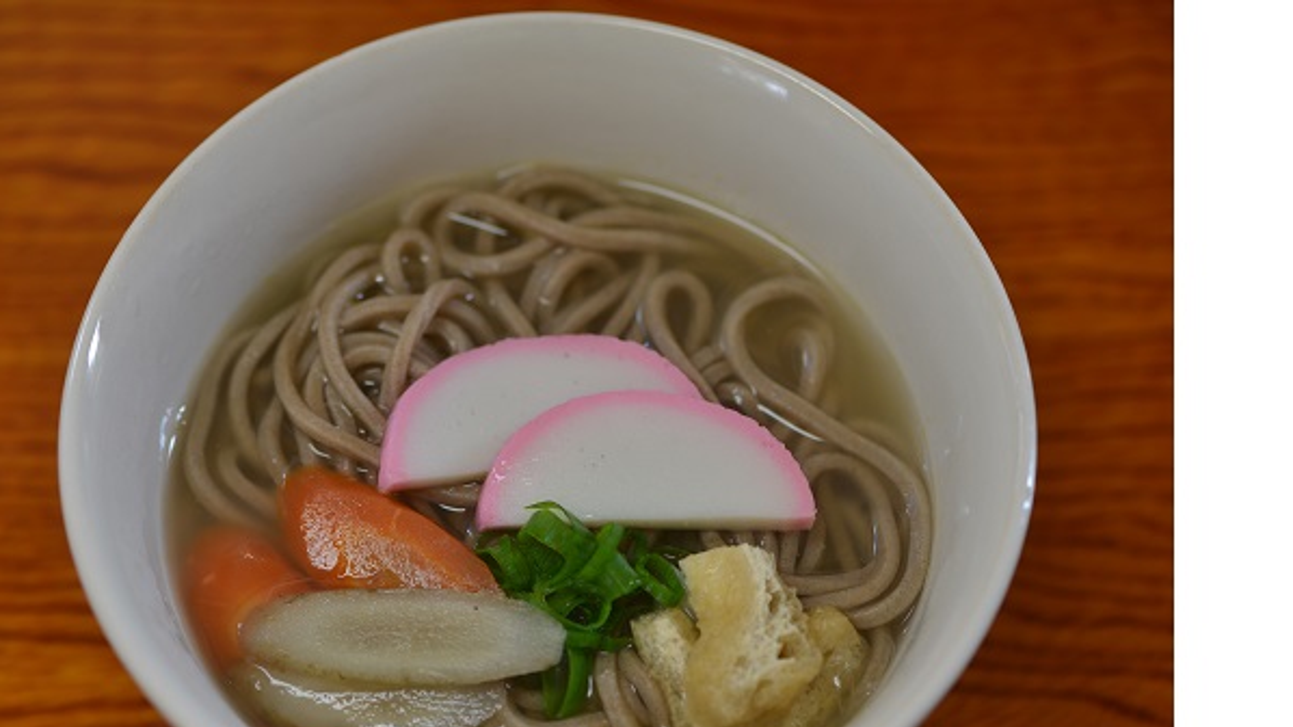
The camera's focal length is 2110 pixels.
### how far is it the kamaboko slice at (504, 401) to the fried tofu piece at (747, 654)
around 6.5cm

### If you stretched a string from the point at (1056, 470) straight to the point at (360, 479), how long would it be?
around 12.9cm

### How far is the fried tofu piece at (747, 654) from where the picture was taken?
around 32.4cm

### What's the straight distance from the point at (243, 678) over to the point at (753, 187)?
around 12.8cm

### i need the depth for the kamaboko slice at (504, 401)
around 35.9cm

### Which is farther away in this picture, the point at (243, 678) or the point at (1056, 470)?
the point at (1056, 470)

